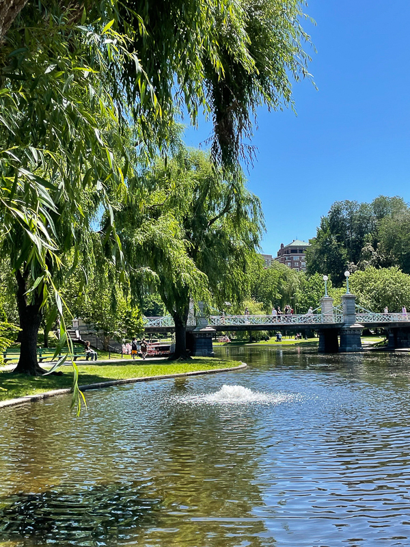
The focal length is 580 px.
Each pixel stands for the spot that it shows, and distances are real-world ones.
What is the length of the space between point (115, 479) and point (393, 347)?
57.3 meters

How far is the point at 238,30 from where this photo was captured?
21.7ft

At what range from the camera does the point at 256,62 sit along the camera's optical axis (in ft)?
24.4

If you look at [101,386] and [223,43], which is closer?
[223,43]

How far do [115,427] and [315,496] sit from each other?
6.28 meters

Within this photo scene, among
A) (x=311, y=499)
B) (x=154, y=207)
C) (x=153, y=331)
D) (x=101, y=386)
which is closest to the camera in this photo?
(x=311, y=499)

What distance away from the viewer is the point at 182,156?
100 feet

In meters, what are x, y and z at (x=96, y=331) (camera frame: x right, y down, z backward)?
(-8.99, 4.85, -48.12)

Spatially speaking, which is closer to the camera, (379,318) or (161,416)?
(161,416)

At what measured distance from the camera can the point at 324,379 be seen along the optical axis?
24.8m

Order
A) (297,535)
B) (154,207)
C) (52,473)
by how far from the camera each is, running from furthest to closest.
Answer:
(154,207)
(52,473)
(297,535)

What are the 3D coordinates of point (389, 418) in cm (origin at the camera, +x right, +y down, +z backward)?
(427, 334, -1341)

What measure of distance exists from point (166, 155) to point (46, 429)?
7.77m

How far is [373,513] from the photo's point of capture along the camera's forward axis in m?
6.75

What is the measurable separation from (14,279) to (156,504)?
60.1 ft

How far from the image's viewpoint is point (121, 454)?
9.96 meters

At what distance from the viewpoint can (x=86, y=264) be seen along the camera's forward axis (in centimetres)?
1823

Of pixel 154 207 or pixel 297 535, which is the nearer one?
pixel 297 535

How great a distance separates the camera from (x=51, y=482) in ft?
27.1

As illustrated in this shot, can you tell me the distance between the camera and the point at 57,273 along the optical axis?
1861 cm

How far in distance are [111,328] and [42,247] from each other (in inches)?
1546

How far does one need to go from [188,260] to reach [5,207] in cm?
2304

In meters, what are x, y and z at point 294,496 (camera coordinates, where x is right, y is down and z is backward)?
(1.14, 2.85, -7.42)
